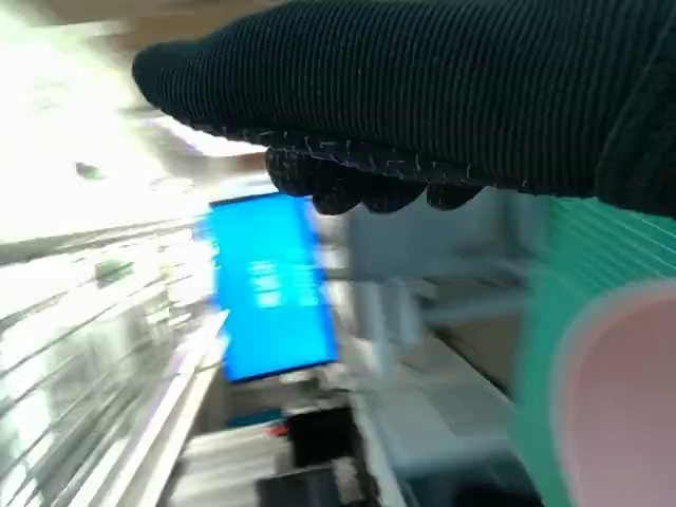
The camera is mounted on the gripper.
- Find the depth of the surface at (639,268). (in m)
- Approx. 0.329 m
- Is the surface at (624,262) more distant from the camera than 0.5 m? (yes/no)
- No
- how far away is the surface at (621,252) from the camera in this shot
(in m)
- Approx. 0.350 m
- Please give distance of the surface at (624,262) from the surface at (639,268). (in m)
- Approx. 0.017 m
